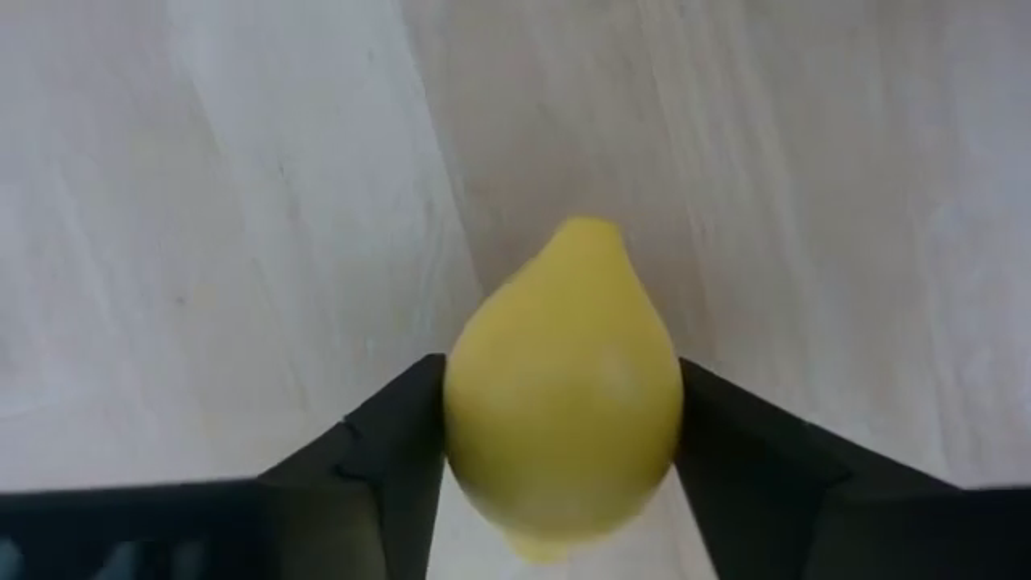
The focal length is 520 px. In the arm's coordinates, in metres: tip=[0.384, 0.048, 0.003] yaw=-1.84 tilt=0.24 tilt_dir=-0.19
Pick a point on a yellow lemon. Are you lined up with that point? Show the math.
Yellow lemon: at (563, 379)
Spot straight below the gripper: (567, 386)
Gap right in the picture: about -0.003 m
Gap up in the picture: about 0.010 m
Picture right, in the arm's axes = (cos(yaw), sin(yaw)) = (cos(-1.84), sin(-1.84)) = (-0.266, -0.964)
Picture up, in the arm's axes = (-sin(yaw), cos(yaw)) = (0.964, -0.266)
Move = gap right * picture right + gap up * picture up = -0.003 * (-0.266, -0.964) + 0.010 * (0.964, -0.266) = (0.010, 0.000) m
Goal = tip + move = (0.384, 0.048) + (0.010, 0.000) = (0.394, 0.048) m
Distance to move = sqrt(0.010^2 + 0.000^2) = 0.010 m
Lined up (within 0.02 m)? 0.010 < 0.02, so yes
